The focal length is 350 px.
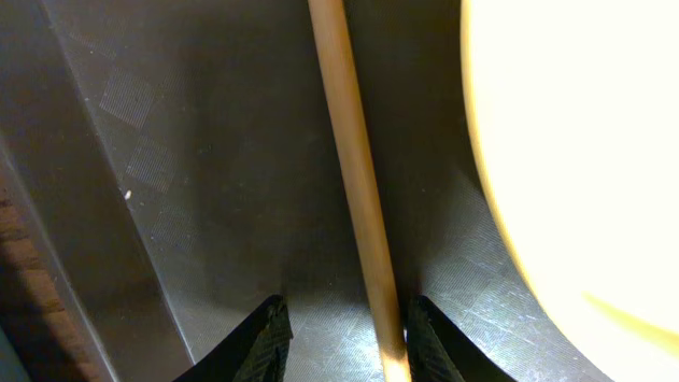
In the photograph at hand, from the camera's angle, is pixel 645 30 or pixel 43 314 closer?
pixel 645 30

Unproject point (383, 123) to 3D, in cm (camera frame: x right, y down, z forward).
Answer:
(1.0, -1.6, 8.2)

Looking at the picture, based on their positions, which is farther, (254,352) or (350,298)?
(350,298)

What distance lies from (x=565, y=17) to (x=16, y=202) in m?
0.137

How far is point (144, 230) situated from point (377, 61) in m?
0.073

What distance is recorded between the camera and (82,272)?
0.096 m

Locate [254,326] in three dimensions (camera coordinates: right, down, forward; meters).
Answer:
(-0.018, 0.028, 0.073)

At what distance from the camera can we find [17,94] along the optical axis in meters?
0.085

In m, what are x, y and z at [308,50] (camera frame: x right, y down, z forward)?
(-0.007, -0.032, 0.079)

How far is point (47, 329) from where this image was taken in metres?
0.101

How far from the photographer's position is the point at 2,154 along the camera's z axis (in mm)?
89

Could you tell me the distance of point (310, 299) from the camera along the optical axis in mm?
94

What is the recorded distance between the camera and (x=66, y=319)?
0.100 m

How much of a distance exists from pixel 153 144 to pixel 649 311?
0.420 ft

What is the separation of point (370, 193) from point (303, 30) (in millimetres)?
40

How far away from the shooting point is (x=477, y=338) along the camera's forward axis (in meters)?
0.093

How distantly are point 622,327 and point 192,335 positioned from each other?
111 mm

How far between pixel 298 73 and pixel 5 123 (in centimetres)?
7.4

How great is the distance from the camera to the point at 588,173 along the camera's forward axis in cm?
7.7

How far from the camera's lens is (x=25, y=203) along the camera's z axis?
0.300ft
